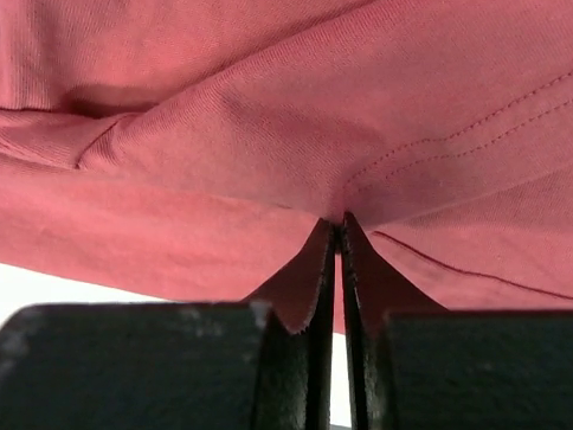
Question: Are my fingertips within 10 centimeters of the salmon t-shirt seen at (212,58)? (yes/no)
Answer: Yes

